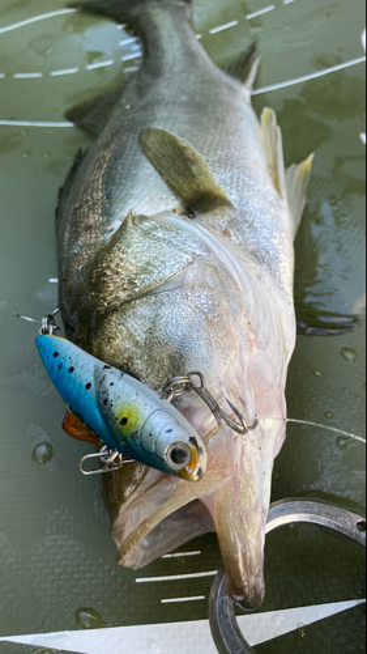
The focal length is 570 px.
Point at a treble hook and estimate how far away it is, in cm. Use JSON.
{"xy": [208, 400], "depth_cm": 19.5}
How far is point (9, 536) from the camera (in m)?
0.25
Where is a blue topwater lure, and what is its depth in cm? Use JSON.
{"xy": [120, 411], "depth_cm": 17.8}
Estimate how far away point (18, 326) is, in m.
0.29
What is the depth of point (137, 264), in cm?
23.2
